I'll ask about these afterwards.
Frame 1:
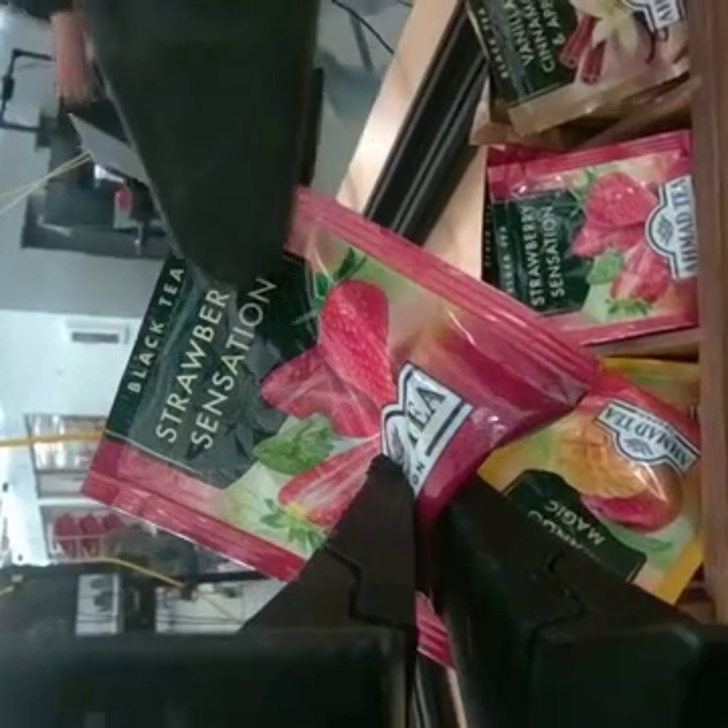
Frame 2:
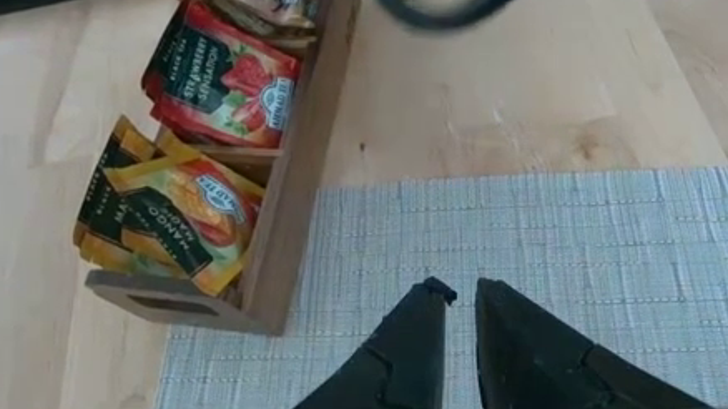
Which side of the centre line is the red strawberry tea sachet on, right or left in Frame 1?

right

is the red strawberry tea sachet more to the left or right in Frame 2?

left

